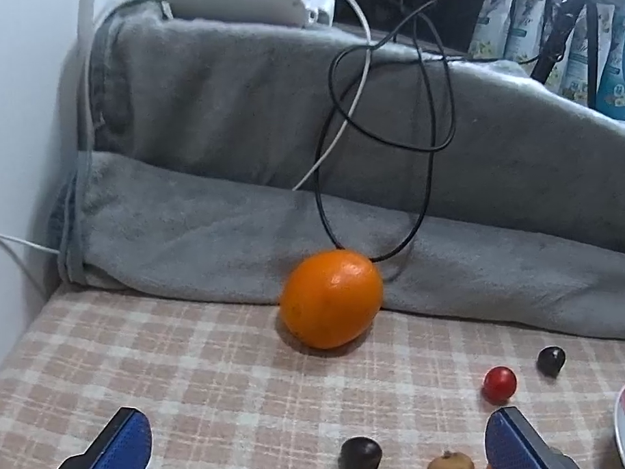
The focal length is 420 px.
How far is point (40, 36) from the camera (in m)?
0.212
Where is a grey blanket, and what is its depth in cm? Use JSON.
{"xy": [564, 220], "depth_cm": 35.4}
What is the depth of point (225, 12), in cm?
29.2
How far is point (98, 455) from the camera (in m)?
0.080
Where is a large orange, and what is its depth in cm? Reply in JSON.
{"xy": [332, 295], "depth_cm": 27.2}
